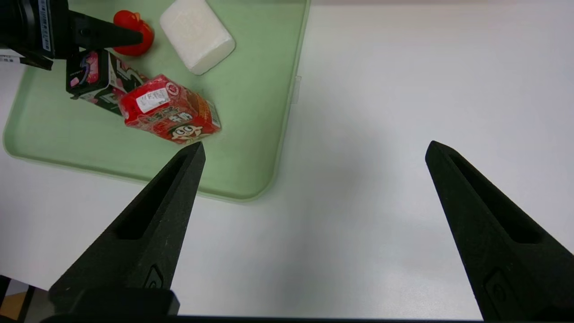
After flipping this image so top swaps with bottom, is the red carton seen at <164, 110> on the left or right? left
In a list sorted by decreasing x-coordinate, would an object exactly at the image centre come after or before the red carton seen at <164, 110>? before
